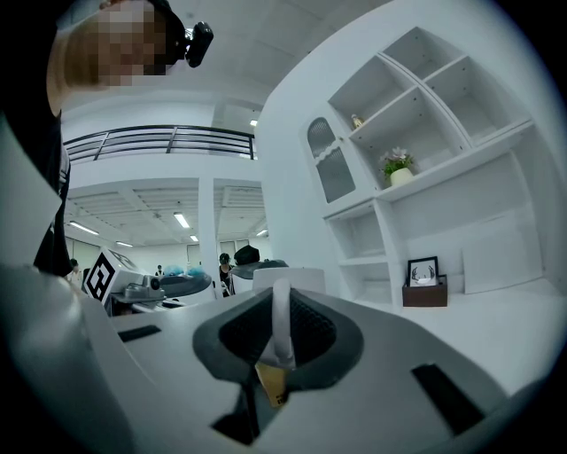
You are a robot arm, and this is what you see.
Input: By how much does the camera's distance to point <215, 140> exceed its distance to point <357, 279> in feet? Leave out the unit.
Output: 5.2
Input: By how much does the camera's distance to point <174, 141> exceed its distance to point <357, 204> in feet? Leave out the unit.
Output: 4.2
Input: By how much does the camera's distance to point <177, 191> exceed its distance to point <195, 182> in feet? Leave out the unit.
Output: 1.4
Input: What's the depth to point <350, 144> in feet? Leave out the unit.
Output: 1.7
